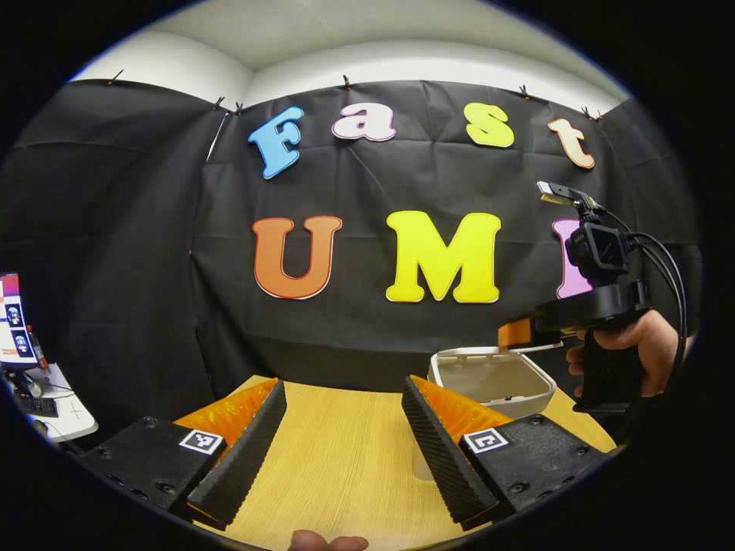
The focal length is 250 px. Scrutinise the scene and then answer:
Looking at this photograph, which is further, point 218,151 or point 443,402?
point 218,151

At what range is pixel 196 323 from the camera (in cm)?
65.3

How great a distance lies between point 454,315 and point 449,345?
3.30 inches

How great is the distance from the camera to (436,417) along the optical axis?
9.1cm

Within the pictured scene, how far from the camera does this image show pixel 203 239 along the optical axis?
0.626m

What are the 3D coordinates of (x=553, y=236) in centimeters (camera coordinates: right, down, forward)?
(45.3, -10.8, 45.5)

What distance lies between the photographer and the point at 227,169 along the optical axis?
2.026ft

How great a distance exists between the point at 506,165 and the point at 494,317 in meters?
0.442

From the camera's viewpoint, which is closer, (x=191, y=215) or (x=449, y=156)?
(x=449, y=156)

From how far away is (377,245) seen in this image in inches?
21.35

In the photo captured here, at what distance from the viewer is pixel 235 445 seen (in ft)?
0.197

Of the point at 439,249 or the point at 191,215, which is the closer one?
the point at 439,249

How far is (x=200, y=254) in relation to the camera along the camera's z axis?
2.066 feet

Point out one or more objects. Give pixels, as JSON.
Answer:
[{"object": "bin", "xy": [493, 379]}, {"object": "monitor", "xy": [4, 317]}]

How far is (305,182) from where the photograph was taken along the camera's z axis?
0.567 meters

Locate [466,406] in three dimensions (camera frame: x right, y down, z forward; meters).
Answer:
(0.050, 0.073, 0.096)

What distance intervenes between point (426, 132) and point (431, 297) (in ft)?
1.568

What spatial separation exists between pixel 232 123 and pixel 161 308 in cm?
78.6
